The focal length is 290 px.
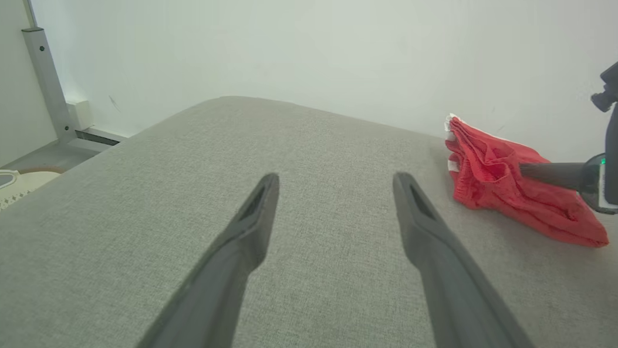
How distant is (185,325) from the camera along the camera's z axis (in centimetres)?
5.8

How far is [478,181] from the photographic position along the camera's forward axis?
0.917 ft

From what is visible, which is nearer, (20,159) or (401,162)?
(401,162)

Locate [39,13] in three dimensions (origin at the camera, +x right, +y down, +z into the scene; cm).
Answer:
(-71.4, -42.6, 76.2)

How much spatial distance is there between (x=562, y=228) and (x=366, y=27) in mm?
513

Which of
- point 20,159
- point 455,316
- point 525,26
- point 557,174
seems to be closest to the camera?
point 455,316

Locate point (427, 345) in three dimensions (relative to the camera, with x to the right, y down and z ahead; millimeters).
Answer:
(84, 121, 191)

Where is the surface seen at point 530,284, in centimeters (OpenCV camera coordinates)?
(19.5, 9.8, 23.0)

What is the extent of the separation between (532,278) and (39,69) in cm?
108.7

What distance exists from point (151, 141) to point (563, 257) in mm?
493

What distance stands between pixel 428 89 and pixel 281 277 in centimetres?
55.6

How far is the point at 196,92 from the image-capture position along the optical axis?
0.776 metres

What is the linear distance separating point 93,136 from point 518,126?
119.6cm

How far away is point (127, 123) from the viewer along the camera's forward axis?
35.17 inches

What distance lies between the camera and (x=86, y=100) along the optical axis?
2.921ft

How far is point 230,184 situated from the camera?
1.017ft

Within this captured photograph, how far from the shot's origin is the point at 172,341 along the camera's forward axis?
0.055 metres

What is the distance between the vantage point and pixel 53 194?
298 millimetres

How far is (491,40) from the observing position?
53.8 cm

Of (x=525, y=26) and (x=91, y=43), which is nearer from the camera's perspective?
(x=525, y=26)

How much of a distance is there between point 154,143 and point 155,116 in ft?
1.777

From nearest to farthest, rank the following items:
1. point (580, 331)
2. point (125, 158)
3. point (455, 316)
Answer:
point (455, 316), point (580, 331), point (125, 158)

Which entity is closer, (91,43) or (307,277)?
(307,277)
